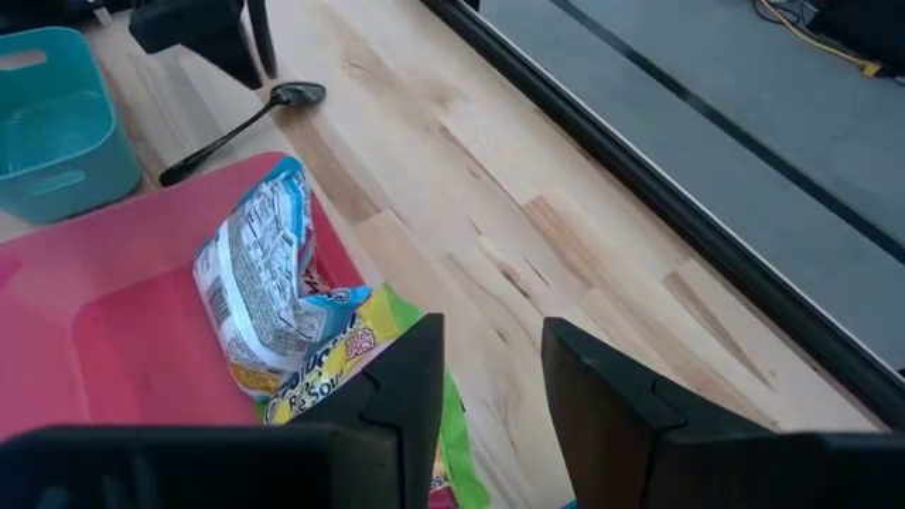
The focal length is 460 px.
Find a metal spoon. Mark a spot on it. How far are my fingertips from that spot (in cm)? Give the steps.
Where the fingertips would meet: pixel (496, 335), depth ≈ 10.9 cm
Metal spoon: pixel (297, 94), depth ≈ 42.8 cm
Ahead = object depth − fingertip depth = 42.8 − 10.9 = 31.9 cm
Right of the fingertips ≈ -15.4 cm
Down from the fingertips ≈ -17.0 cm
Total distance = √(ahead² + right² + down²) = √(31.9² + (-15.4)² + (-17.0)²) = 39.3 cm
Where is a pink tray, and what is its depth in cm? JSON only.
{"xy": [111, 358], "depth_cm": 29.7}
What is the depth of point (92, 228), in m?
0.280
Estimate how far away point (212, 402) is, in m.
0.289
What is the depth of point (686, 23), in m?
2.164
